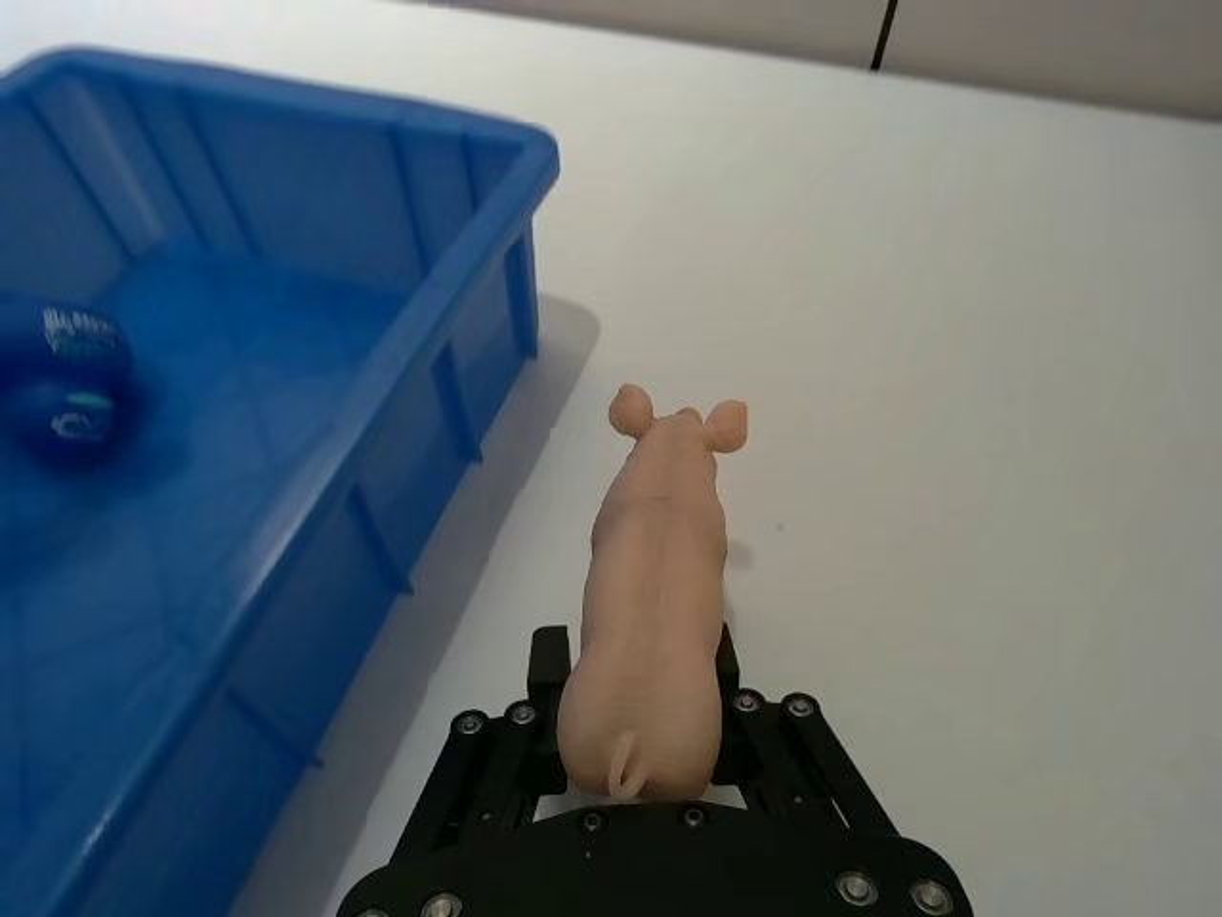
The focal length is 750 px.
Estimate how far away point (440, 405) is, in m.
0.198
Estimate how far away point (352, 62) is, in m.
0.391
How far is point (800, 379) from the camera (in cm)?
25.8
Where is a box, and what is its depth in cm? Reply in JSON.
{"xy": [501, 138], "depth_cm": 21.5}
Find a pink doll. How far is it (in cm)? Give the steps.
Location: (652, 562)
Endpoints: (584, 586), (724, 607)
Size in the image = sqrt((724 - 584)^2 + (607 - 586)^2) = 142 px
Real size: about 2.8 cm
Distance from the camera = focal length * real size / size in the image = 750 * 2.8 / 142 = 14.8 cm
